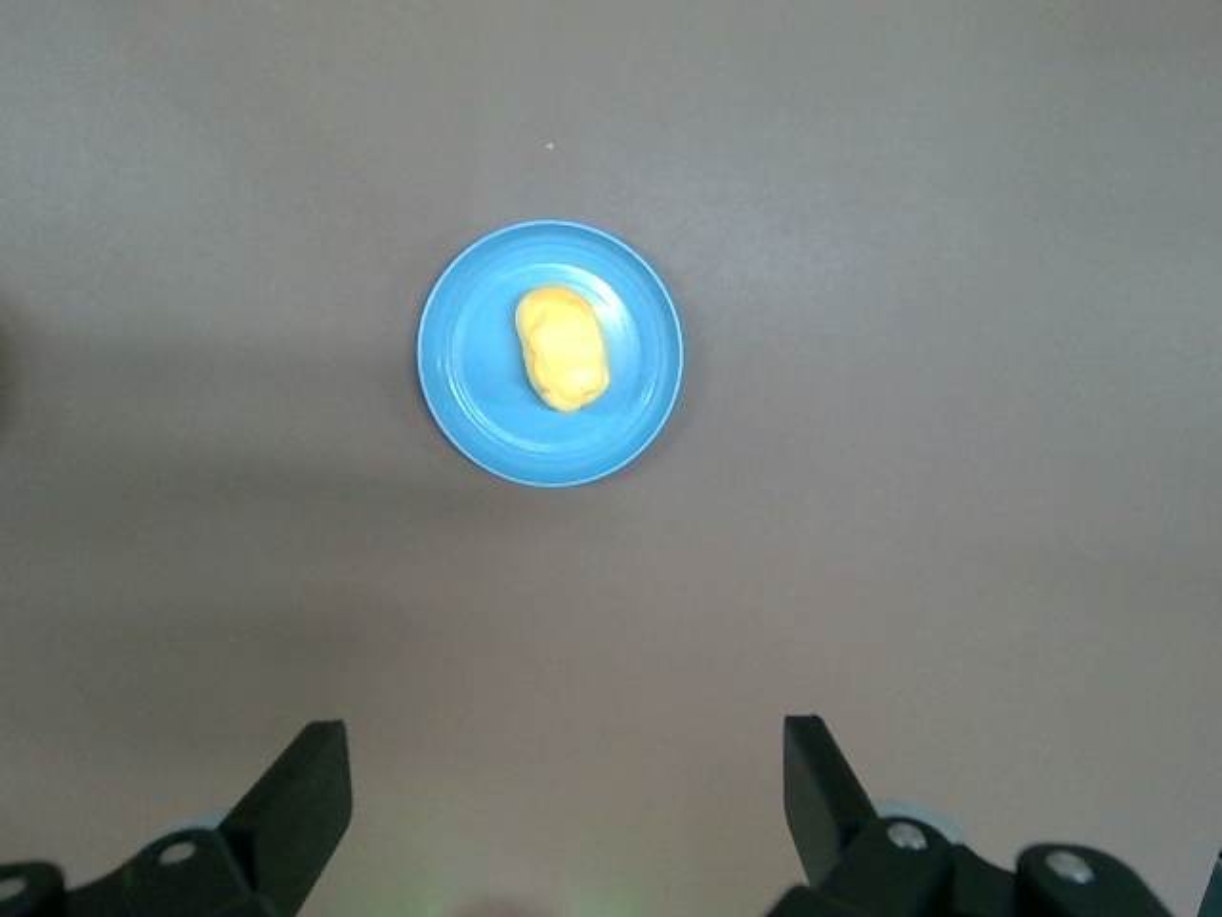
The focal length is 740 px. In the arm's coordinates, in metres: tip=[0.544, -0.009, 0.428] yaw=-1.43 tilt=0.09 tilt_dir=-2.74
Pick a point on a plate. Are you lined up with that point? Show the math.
Plate: pixel (485, 405)
Spot straight below the gripper: (582, 427)
Offset right in the picture ≈ -0.073 m
Offset up in the picture ≈ 0.017 m
Picture right, in the arm's axes = (cos(yaw), sin(yaw)) = (cos(-1.43), sin(-1.43)) = (0.140, -0.990)
Picture up, in the arm's axes = (-sin(yaw), cos(yaw)) = (0.990, 0.140)
Move = offset right × picture right + offset up × picture up = -0.073 × (0.140, -0.990) + 0.017 × (0.990, 0.140) = (0.007, 0.075) m
Target = tip + move = (0.544, -0.009) + (0.007, 0.075) = (0.551, 0.066) m
Distance to move = √(0.007² + 0.075²) = 0.075 m
Lined up (within 0.02 m)? 0.075 ≥ 0.02, so no
